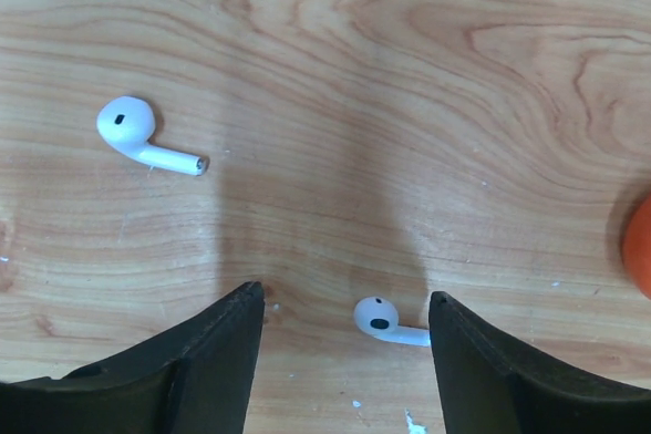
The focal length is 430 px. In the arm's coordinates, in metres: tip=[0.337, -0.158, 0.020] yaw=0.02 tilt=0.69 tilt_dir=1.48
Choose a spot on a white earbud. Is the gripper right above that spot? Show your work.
White earbud: at (125, 120)
Going straight down, the gripper lands at: (341, 292)
Gap right in the image ≈ -0.066 m
Gap up in the image ≈ 0.057 m
Image right, in the arm's axes = (cos(yaw), sin(yaw)) = (cos(0.02), sin(0.02)) = (1.000, 0.020)
Image up, in the arm's axes = (-sin(yaw), cos(yaw)) = (-0.020, 1.000)
Move = gap right × image right + gap up × image up = -0.066 × (1.000, 0.020) + 0.057 × (-0.020, 1.000) = (-0.067, 0.056) m
Target = tip + move = (0.337, -0.158) + (-0.067, 0.056) = (0.270, -0.102) m
Distance to move = √((-0.067)² + 0.056²) = 0.087 m
Lined up (within 0.02 m)? 0.087 ≥ 0.02, so no
